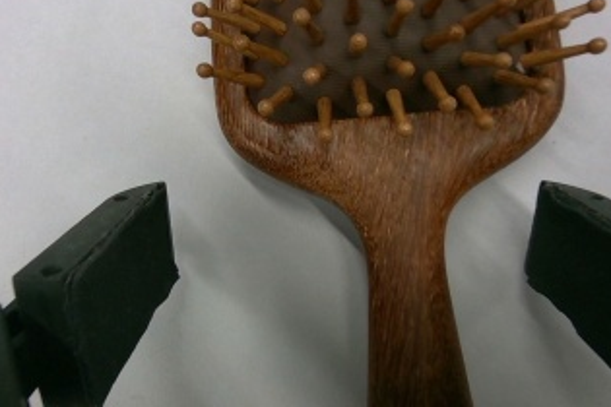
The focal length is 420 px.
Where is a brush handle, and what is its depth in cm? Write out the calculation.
Position in the image: (416, 353)
Edges: (371, 309), (450, 305)
Size in pixels = √((450 − 371)² + (309 − 305)²) = 79 px
Physical size ≈ 1.7 cm
Depth = focal length × physical size / size in pixels = 420 × 1.7 / 79 = 9.0 cm
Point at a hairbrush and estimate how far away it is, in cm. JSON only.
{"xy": [390, 53], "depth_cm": 8.9}
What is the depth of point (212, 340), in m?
0.10
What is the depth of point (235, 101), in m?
0.10
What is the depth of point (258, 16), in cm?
7.8
